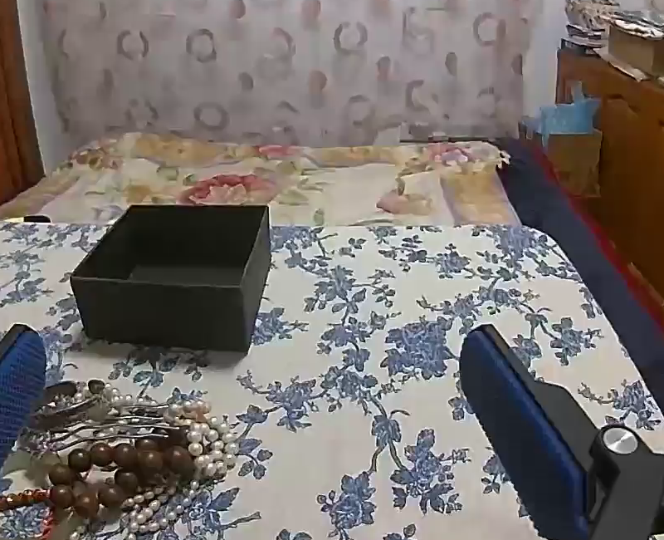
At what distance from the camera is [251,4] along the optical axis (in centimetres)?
194.0

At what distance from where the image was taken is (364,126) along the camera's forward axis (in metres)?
2.23

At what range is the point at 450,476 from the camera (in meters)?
0.27

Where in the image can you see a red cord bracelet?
[7,539]

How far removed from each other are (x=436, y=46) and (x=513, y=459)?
221.8 cm

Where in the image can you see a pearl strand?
(165, 502)

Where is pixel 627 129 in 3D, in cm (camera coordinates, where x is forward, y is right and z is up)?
(156.1, 107.8, 44.6)

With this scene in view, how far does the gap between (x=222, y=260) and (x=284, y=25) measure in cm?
185.5

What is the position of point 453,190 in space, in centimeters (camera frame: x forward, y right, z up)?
(127.8, 31.4, 19.4)

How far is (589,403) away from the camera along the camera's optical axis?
304 mm

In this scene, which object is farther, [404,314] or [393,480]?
[404,314]

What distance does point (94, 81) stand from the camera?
208.2 centimetres

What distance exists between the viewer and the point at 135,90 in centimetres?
211.2

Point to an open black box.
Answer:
(173, 277)

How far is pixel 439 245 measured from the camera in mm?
487

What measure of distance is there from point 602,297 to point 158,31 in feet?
6.61

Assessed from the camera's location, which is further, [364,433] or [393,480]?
[364,433]

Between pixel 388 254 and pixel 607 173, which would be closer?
pixel 388 254

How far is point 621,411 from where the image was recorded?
0.29 metres

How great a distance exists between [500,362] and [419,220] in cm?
108.2
